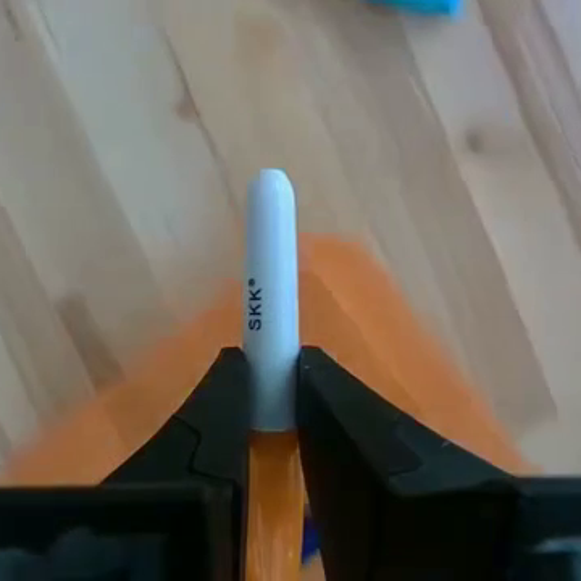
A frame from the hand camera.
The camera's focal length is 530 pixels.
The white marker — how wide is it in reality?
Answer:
1.1 cm
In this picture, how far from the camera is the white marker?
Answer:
10.2 cm
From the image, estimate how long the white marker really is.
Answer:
5.2 cm
